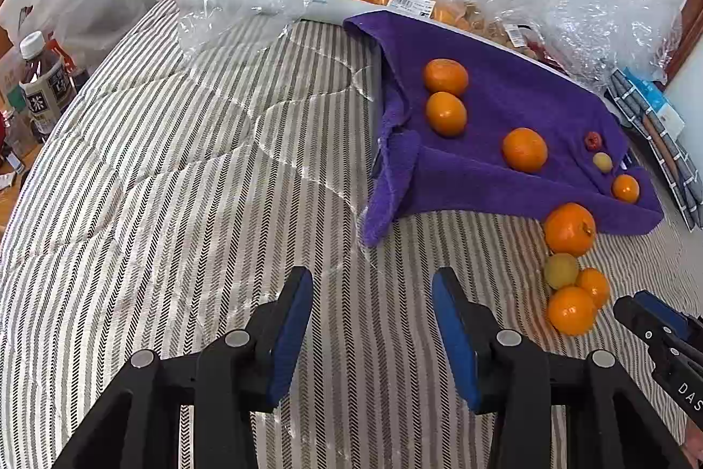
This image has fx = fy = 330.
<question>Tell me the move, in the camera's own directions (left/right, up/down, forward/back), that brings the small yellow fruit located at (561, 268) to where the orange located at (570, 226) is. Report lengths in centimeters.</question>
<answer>Right 1.4 centimeters, up 2.7 centimeters, forward 1.1 centimeters</answer>
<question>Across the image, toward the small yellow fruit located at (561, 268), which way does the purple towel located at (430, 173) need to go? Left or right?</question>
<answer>Right</answer>
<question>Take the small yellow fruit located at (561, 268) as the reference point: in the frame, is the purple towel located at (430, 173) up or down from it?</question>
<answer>Up</answer>
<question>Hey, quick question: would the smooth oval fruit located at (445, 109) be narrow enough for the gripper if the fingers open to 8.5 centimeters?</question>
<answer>Yep</answer>
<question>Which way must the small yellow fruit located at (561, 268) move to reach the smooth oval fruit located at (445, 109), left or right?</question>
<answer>Left</answer>
